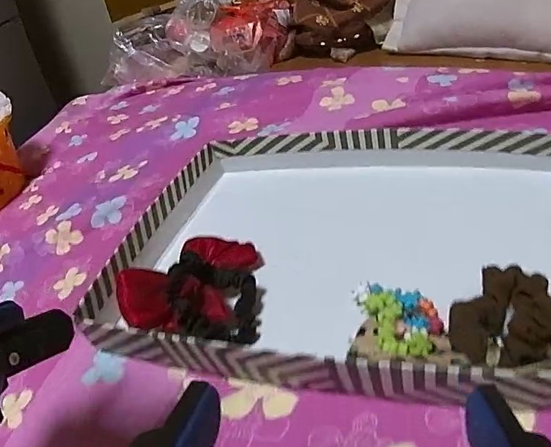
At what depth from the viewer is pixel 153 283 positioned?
27.5 cm

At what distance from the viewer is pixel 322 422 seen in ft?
0.67

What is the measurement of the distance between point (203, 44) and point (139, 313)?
80.4 centimetres

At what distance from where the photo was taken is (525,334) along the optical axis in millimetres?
168

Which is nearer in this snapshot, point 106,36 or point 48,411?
point 48,411

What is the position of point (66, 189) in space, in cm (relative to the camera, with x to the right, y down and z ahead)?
(-29.1, -5.3, 56.1)

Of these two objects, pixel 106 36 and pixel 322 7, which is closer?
pixel 322 7

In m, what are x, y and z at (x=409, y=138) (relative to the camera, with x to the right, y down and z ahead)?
(0.109, -0.073, 0.350)

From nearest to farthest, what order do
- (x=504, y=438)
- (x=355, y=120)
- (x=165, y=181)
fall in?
(x=504, y=438), (x=355, y=120), (x=165, y=181)

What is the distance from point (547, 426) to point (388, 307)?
0.336 feet

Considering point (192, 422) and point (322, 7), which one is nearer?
point (192, 422)

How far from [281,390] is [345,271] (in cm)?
9.4

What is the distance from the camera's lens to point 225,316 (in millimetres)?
258

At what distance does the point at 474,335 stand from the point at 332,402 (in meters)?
0.08

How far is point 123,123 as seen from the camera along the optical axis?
714 mm

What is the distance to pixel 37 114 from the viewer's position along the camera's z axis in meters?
1.35

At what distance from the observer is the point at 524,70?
23.91 inches

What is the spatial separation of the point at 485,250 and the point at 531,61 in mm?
570

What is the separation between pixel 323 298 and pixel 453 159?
0.558ft

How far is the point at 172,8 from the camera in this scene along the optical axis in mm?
1073

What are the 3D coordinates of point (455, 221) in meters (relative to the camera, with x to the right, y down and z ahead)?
(0.127, -0.003, 0.294)

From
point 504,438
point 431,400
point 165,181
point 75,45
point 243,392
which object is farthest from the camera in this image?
point 75,45

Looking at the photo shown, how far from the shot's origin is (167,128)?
23.87 inches
